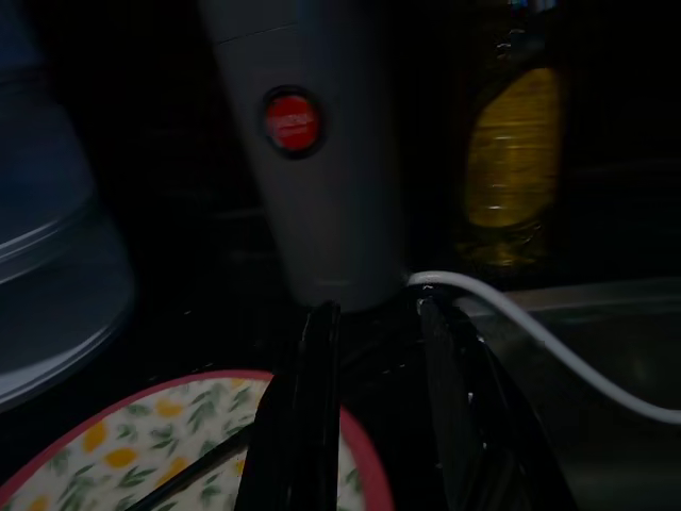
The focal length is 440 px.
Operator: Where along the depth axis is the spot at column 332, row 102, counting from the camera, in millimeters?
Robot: 276
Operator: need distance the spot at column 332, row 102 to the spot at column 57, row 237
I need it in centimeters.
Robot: 23.1
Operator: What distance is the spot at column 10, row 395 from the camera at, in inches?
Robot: 12.4
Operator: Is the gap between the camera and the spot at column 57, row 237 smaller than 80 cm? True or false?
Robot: true
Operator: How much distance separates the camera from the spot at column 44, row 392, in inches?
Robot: 13.1
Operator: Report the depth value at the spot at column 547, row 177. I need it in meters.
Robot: 0.366
